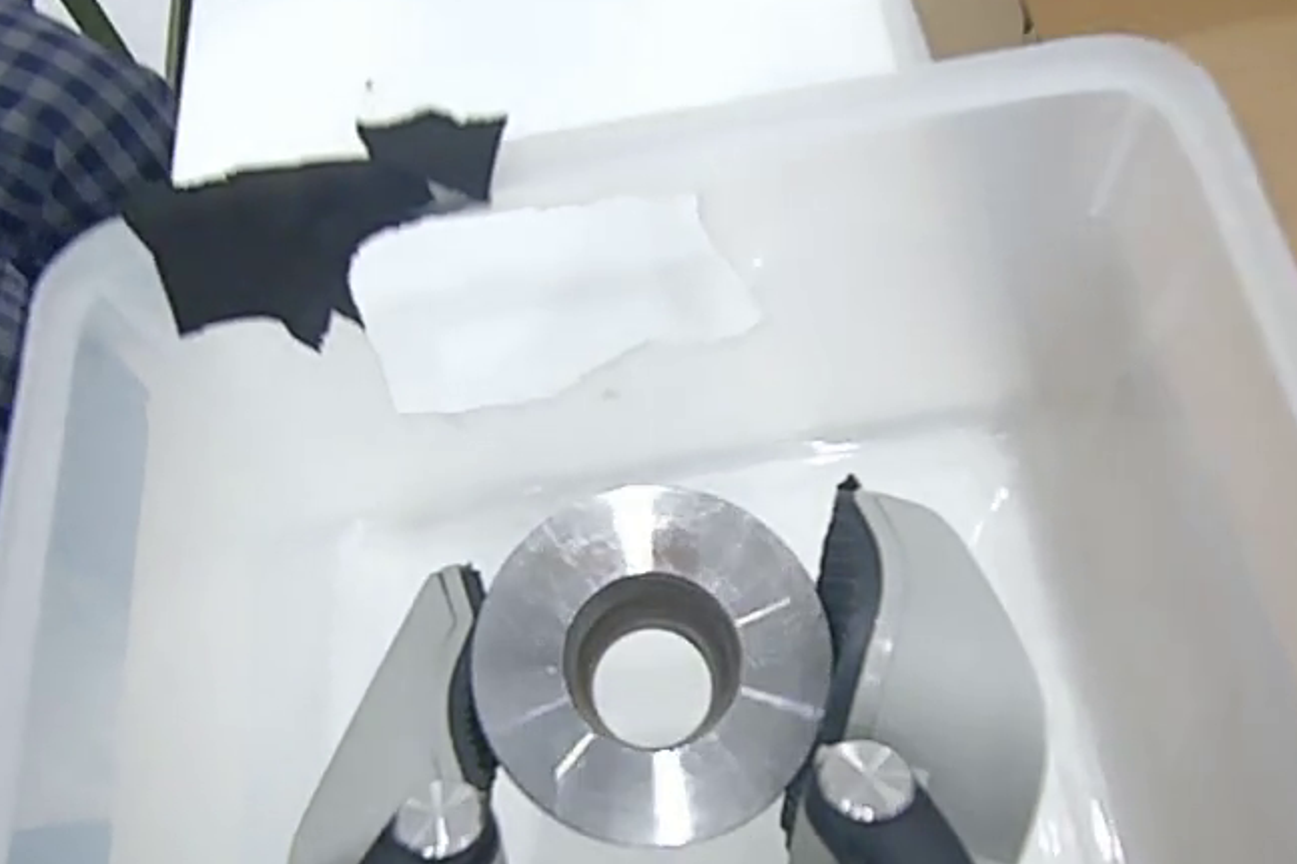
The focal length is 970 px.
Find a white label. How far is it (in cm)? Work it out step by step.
Pixel: (552, 299)
Edge pixels: (367, 330), (730, 264)
Span in the image = √((730 − 367)² + (330 − 264)²) = 369 px
True span ≈ 7.1 cm
Distance from the camera = focal length × true span ÷ span in the image = 970 × 7.1 ÷ 369 = 18.7 cm
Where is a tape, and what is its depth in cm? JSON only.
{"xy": [267, 243], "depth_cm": 16.5}
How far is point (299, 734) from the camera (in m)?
0.228
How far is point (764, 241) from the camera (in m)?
0.175
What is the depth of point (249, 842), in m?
0.219
